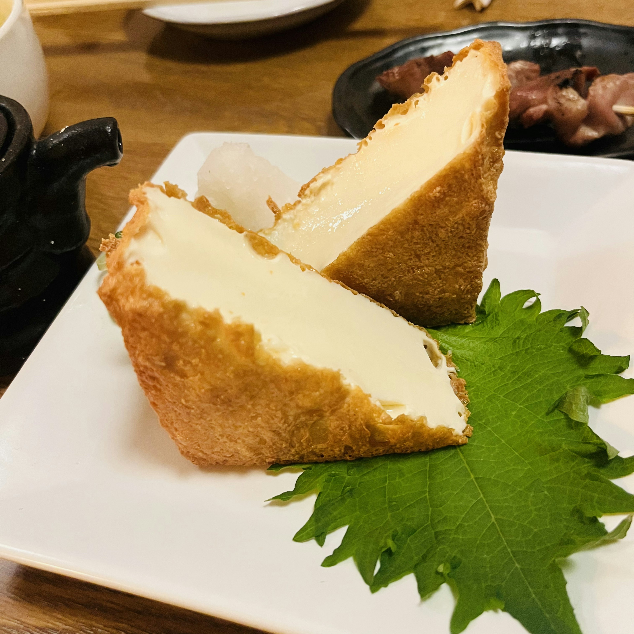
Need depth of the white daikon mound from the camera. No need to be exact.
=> 24 centimetres
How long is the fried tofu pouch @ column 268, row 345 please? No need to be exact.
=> 9 centimetres
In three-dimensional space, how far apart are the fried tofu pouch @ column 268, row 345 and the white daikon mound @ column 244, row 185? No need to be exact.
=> 8 centimetres
